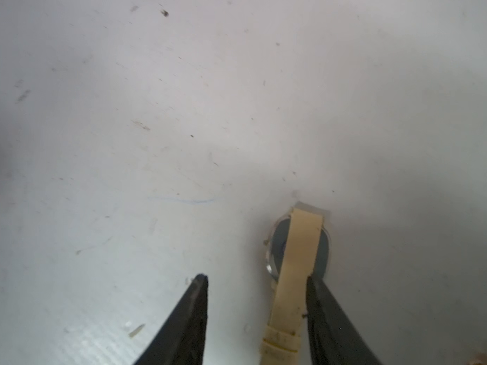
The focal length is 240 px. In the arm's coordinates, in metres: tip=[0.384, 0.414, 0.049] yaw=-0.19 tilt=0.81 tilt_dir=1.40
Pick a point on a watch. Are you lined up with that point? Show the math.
Watch: at (297, 253)
Where the gripper would land if lowered vertically: (259, 275)
Gap right in the picture ≈ 0.019 m
Gap up in the picture ≈ 0.011 m
Picture right, in the arm's axes = (cos(yaw), sin(yaw)) = (cos(-0.19), sin(-0.19)) = (0.982, -0.189)
Picture up, in the arm's axes = (-sin(yaw), cos(yaw)) = (0.189, 0.982)
Move = gap right × picture right + gap up × picture up = 0.019 × (0.982, -0.189) + 0.011 × (0.189, 0.982) = (0.021, 0.007) m
Target = tip + move = (0.384, 0.414) + (0.021, 0.007) = (0.405, 0.421) m
Distance to move = √(0.021² + 0.007²) = 0.022 m
Lined up (within 0.02 m)? 0.022 ≥ 0.02, so no
